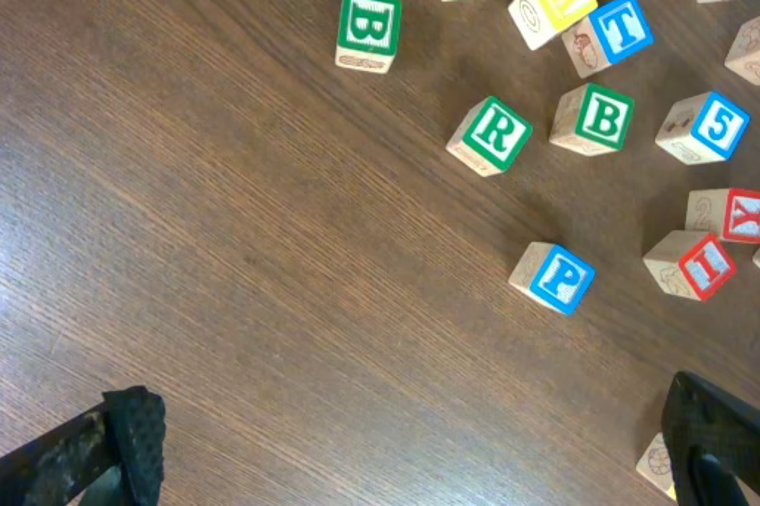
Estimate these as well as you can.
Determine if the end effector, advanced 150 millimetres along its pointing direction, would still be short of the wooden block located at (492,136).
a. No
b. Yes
b. Yes
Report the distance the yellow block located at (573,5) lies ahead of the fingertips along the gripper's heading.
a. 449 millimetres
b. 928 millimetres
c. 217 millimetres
c. 217 millimetres
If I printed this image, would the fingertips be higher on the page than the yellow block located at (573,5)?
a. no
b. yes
a. no
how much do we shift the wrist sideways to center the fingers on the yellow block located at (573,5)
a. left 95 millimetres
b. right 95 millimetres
b. right 95 millimetres
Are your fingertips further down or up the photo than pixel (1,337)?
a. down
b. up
a. down
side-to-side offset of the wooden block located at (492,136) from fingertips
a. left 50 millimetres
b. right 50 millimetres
b. right 50 millimetres
